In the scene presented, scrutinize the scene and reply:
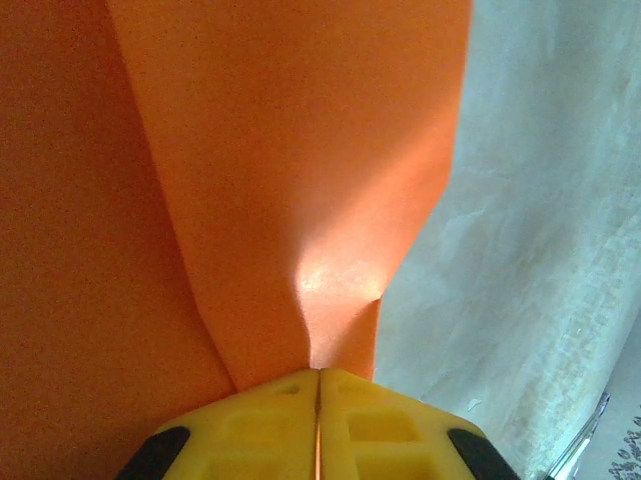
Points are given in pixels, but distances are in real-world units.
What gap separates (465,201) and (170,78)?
0.087 m

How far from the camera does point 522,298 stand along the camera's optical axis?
174 millimetres

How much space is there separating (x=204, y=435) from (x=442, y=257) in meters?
0.080

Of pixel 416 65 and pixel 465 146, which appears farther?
pixel 465 146

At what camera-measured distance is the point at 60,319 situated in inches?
2.08

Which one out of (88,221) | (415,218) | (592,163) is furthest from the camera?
(592,163)

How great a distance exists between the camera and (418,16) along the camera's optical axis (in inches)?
2.98

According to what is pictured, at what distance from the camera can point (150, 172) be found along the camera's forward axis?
0.054 m

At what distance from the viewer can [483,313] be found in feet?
0.491

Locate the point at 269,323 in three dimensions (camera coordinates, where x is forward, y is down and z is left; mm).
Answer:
(77, 16, 9)

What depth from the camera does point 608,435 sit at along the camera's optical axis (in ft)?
1.871

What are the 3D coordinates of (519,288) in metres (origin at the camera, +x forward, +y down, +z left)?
(0.167, 0.019, -0.088)

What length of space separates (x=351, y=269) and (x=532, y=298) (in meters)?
0.136

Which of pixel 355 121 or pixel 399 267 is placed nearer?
pixel 355 121

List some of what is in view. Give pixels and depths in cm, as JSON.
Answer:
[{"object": "orange paper", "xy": [301, 150], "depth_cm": 6.9}]

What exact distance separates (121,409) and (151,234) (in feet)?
0.098

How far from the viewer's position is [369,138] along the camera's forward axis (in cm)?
7.8

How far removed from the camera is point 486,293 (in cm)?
14.5
